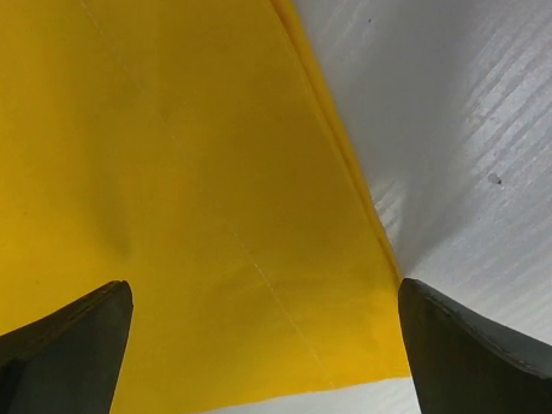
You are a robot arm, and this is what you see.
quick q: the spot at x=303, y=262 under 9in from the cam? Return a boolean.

true

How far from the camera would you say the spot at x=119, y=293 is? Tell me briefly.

Depth: 5.3in.

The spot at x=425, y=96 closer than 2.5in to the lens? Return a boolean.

false

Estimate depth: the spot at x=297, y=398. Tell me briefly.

Somewhere near 7.8in.

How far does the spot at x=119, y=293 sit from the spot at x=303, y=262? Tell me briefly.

2.3in

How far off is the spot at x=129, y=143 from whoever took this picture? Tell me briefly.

It's about 5.4in away.

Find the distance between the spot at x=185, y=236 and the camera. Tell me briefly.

Roughly 6.1in.

